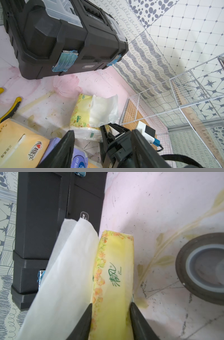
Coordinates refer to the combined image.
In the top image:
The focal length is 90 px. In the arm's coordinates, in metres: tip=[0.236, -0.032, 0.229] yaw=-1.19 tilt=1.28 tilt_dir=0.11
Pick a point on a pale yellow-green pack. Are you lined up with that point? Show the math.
Pale yellow-green pack: at (85, 114)
Spot straight below the gripper: (41, 153)
Error right in the image ≈ 0.051 m
Error up in the image ≈ 0.072 m
Image right, in the arm's axes = (cos(yaw), sin(yaw)) = (cos(-1.19), sin(-1.19)) = (0.372, -0.928)
Image up, in the arm's axes = (-sin(yaw), cos(yaw)) = (0.928, 0.372)
Move = error right × image right + error up × image up = 0.051 × (0.372, -0.928) + 0.072 × (0.928, 0.372) = (0.086, -0.021) m
Goal = tip + move = (0.236, -0.032) + (0.086, -0.021) = (0.322, -0.053) m
Length of the move = √(0.086² + (-0.021)²) = 0.089 m
Lined up (within 0.02 m)? 0.089 ≥ 0.02, so no
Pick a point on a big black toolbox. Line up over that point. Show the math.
Big black toolbox: at (64, 36)
Spot straight below the gripper: (41, 153)
Error right in the image ≈ -0.068 m, after correcting for the viewing angle (in raw pixels, the point is right of the landing spot)
Error up in the image ≈ 0.162 m
Image right, in the arm's axes = (cos(yaw), sin(yaw)) = (cos(-1.19), sin(-1.19)) = (0.372, -0.928)
Image up, in the arm's axes = (-sin(yaw), cos(yaw)) = (0.928, 0.372)
Move = error right × image right + error up × image up = -0.068 × (0.372, -0.928) + 0.162 × (0.928, 0.372) = (0.125, 0.123) m
Goal = tip + move = (0.236, -0.032) + (0.125, 0.123) = (0.361, 0.091) m
Length of the move = √(0.125² + 0.123²) = 0.175 m
Already lined up (within 0.02 m)? 0.175 ≥ 0.02, so no
